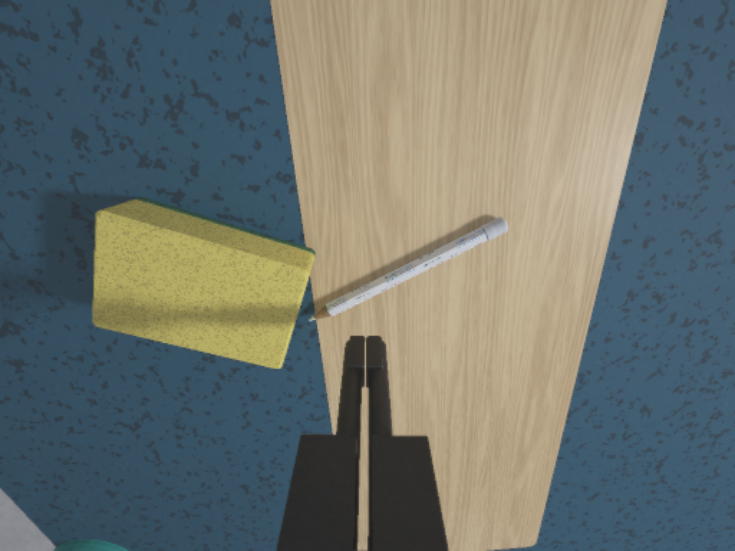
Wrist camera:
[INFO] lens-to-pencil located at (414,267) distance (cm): 22.4
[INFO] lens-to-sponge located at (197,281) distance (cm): 18.9
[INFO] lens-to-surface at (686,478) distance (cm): 34.5
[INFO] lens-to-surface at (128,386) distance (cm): 26.6
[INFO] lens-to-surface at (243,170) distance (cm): 20.4
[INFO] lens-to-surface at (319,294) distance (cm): 24.0
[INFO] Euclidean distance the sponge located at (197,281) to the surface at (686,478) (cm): 50.0
